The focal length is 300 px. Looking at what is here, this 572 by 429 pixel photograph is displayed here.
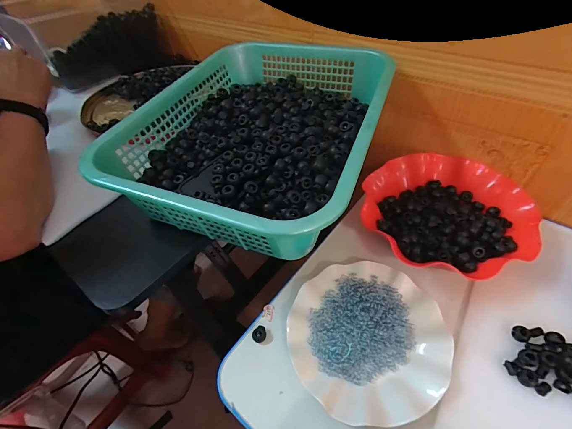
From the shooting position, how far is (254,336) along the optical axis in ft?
1.239

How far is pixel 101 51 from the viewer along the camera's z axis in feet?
2.161

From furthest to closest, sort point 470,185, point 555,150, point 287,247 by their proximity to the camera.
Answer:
point 470,185 → point 555,150 → point 287,247

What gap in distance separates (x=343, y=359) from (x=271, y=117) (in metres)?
0.322

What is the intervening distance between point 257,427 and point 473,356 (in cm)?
25.1

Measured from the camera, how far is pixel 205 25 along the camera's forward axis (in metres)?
0.685

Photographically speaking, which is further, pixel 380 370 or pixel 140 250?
pixel 140 250

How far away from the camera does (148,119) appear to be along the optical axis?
400 millimetres

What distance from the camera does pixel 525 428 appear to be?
0.293 meters

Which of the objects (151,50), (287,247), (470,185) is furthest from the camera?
(151,50)

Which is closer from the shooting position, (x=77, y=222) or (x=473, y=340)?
(x=473, y=340)

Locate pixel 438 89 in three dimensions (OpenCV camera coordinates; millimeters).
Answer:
(230, -189, 453)

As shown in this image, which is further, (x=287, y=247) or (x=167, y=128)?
(x=167, y=128)

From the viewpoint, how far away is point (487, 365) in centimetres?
33.0

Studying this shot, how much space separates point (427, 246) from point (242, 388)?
289 millimetres

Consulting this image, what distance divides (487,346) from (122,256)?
0.450 metres

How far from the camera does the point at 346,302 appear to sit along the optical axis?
38.5 cm

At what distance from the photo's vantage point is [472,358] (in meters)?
0.337

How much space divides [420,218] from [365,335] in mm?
189

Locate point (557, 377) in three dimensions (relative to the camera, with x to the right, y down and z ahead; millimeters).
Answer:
(286, 172, 316)

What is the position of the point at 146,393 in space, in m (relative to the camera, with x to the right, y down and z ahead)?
(-0.419, 0.539, 0.903)

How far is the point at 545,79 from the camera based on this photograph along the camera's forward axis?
37.2 cm

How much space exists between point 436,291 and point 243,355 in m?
0.269
